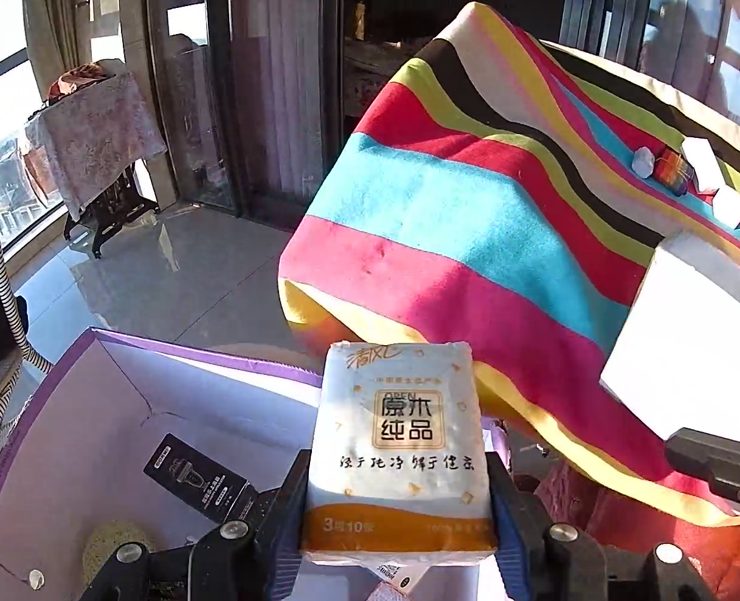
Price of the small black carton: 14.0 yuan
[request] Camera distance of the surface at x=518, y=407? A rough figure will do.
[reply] 7 inches
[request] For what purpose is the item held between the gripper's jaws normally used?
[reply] It is a pack of paper tissues, normally used for wiping the hands, face or nose.
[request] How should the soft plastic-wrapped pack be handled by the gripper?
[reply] Grip gently by the sides, without crushing.
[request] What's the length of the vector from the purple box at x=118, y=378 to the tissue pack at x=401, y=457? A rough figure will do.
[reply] 11 inches
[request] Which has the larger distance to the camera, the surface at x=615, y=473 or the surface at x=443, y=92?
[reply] the surface at x=443, y=92
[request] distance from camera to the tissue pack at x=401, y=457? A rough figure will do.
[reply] 4 inches
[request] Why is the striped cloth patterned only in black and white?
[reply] The striped cloth is in fact multicoloured, with stripes that include turquoise, red, pink and yellow.
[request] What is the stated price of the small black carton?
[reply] The stated price of the small black carton is 14.0 yuan.
